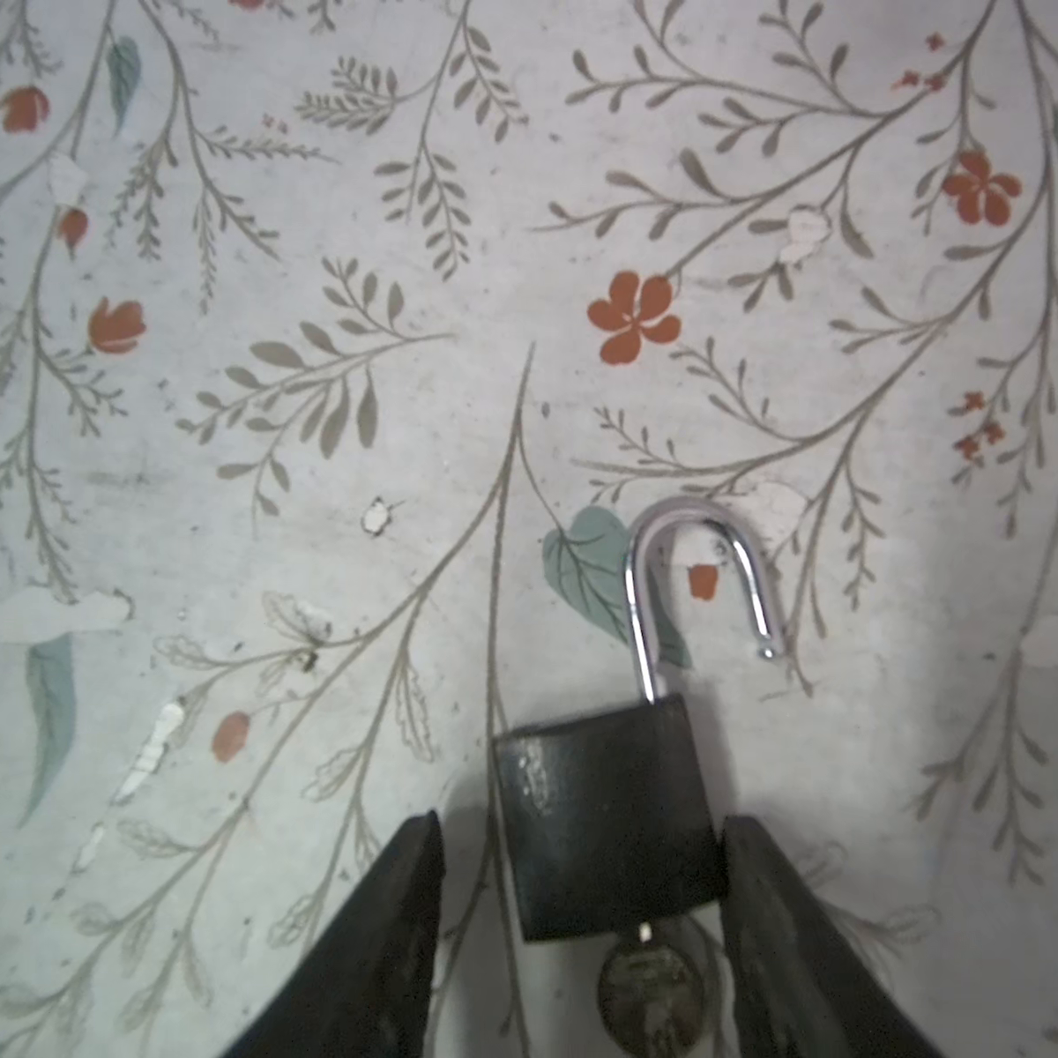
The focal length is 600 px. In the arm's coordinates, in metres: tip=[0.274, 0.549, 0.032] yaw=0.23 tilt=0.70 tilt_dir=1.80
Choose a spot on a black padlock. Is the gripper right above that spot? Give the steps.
Black padlock: pixel (606, 815)
Where the gripper would land: (575, 850)
Error right in the image ≈ 0.005 m
Error up in the image ≈ 0.006 m
Image right, in the arm's axes = (cos(yaw), sin(yaw)) = (cos(0.23), sin(0.23)) = (0.974, 0.228)
Image up, in the arm's axes = (-sin(yaw), cos(yaw)) = (-0.228, 0.974)
Move = error right × image right + error up × image up = 0.005 × (0.974, 0.228) + 0.006 × (-0.228, 0.974) = (0.004, 0.007) m
Goal = tip + move = (0.274, 0.549) + (0.004, 0.007) = (0.278, 0.556) m
Distance to move = √(0.004² + 0.007²) = 0.008 m
Lined up (within 0.02 m)? 0.008 < 0.02, so yes
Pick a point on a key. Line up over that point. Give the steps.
Key: pixel (644, 983)
Where the gripper would land: (575, 850)
Error right in the image ≈ 0.011 m
Error up in the image ≈ -0.019 m
Image right, in the arm's axes = (cos(yaw), sin(yaw)) = (cos(0.23), sin(0.23)) = (0.974, 0.228)
Image up, in the arm's axes = (-sin(yaw), cos(yaw)) = (-0.228, 0.974)
Move = error right × image right + error up × image up = 0.011 × (0.974, 0.228) + (-0.019) × (-0.228, 0.974) = (0.015, -0.016) m
Goal = tip + move = (0.274, 0.549) + (0.015, -0.016) = (0.289, 0.533) m
Distance to move = √(0.015² + (-0.016)²) = 0.022 m
Lined up already (within 0.02 m)? 0.022 ≥ 0.02, so no
